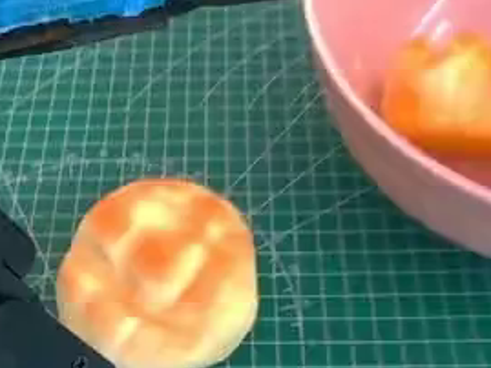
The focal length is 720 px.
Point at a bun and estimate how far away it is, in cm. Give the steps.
Location: (161, 274)
Endpoints: (88, 210), (238, 345)
Size in pixels = √((238 - 88)² + (345 - 210)²) = 202 px
True size ≈ 7.5 cm
Depth = focal length · true size / size in pixels = 720 · 7.5 / 202 = 26.7 cm
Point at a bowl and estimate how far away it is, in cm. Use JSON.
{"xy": [440, 219], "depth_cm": 23.8}
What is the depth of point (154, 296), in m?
0.248
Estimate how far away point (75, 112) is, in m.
0.350
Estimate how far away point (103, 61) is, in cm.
36.9
